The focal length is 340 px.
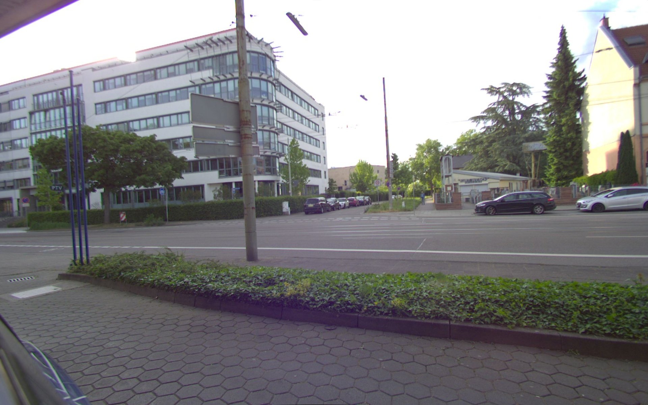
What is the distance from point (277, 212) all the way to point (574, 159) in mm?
34411

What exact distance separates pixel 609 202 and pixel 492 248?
17.1 m

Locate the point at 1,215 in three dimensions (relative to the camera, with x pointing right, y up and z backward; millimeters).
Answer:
(-52004, -2298, -55173)

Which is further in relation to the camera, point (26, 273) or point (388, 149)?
point (388, 149)

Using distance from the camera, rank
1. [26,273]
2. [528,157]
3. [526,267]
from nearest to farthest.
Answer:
[526,267], [26,273], [528,157]

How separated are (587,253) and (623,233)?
413 cm

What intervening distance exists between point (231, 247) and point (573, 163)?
41768 mm

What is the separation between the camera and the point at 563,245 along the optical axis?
383 inches

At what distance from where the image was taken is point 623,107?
92.0ft

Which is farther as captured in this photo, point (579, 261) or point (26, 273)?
point (26, 273)

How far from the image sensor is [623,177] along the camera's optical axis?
26374mm

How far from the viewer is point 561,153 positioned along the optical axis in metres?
39.4

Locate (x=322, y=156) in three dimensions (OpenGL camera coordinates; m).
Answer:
(0.70, 9.31, -71.99)

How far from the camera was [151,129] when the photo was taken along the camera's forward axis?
45.4m

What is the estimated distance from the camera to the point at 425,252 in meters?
9.99

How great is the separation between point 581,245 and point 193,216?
31.2 metres

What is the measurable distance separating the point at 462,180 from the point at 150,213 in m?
36.9

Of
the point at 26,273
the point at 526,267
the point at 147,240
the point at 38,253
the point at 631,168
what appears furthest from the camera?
the point at 631,168

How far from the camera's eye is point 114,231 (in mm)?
27498

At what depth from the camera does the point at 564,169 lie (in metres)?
39.0

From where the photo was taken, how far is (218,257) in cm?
1082

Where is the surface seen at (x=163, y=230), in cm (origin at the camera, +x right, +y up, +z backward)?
(-1165, -212, -2524)
